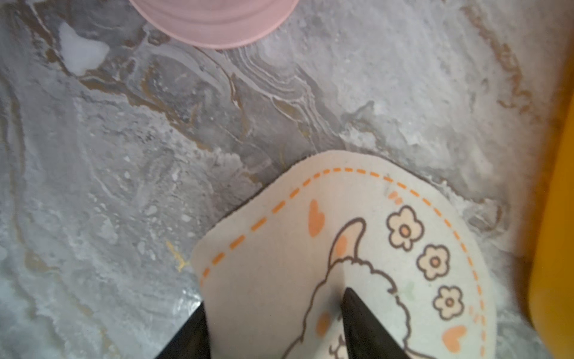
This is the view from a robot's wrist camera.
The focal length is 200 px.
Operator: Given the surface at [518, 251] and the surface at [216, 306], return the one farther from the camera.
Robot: the surface at [518, 251]
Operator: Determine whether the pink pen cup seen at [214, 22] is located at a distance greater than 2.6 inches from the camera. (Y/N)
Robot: Y
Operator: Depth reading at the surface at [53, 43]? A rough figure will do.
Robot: about 3 inches
